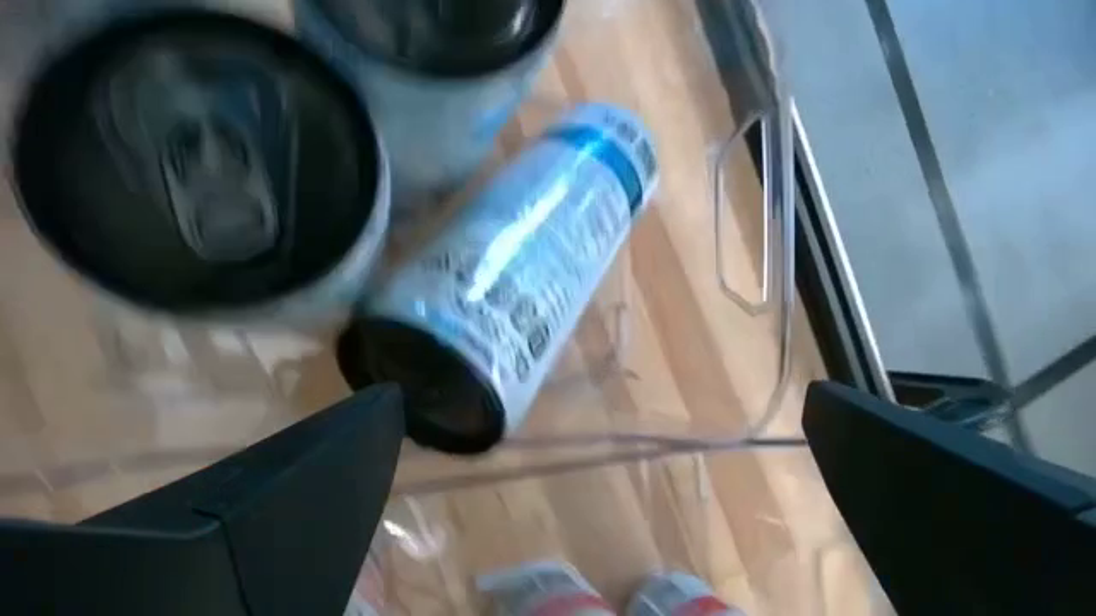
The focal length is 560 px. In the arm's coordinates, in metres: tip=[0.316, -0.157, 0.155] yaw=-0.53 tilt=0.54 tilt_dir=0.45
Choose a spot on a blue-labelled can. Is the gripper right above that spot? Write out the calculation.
Blue-labelled can: pixel (512, 281)
Spot straight below the gripper: (538, 386)
Error right in the picture ≈ -0.007 m
Error up in the picture ≈ 0.030 m
Picture right, in the arm's axes = (cos(yaw), sin(yaw)) = (cos(-0.53), sin(-0.53)) = (0.863, -0.506)
Picture up, in the arm's axes = (-sin(yaw), cos(yaw)) = (0.506, 0.863)
Move = error right · picture right + error up · picture up = -0.007 · (0.863, -0.506) + 0.030 · (0.506, 0.863) = (0.009, 0.029) m
New position = tip + move = (0.316, -0.157) + (0.009, 0.029) = (0.325, -0.128) m
Length of the move = √(0.009² + 0.029²) = 0.030 m
Lined up (within 0.02 m)? 0.030 ≥ 0.02, so no
